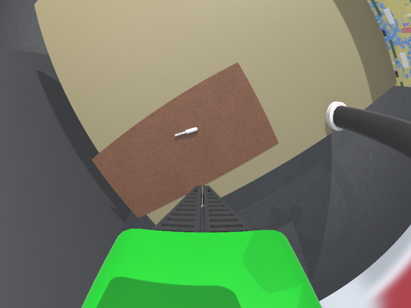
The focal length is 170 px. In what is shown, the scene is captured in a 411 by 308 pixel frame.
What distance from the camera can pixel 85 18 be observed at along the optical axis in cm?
31.3

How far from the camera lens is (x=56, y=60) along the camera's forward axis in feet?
1.130

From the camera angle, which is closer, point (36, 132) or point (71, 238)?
point (71, 238)

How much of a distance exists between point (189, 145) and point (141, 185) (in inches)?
7.49

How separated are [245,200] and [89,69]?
1.198 m

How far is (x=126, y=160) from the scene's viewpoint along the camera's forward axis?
453 millimetres

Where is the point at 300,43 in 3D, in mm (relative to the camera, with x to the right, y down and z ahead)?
(262, -304, 362)

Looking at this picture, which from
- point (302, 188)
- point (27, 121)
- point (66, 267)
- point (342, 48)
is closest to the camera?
point (66, 267)

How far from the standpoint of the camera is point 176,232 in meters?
0.079

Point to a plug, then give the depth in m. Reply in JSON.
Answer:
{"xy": [187, 132], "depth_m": 0.424}

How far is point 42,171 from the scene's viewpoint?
423mm

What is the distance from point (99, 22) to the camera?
0.324 meters

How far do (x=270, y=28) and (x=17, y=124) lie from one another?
876mm

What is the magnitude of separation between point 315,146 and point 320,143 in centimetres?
5.1

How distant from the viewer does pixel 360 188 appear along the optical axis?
126.6cm

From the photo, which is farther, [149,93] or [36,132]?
[36,132]

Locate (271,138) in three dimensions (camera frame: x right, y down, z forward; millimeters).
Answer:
(177, -41, 446)

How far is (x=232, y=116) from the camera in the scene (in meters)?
0.425
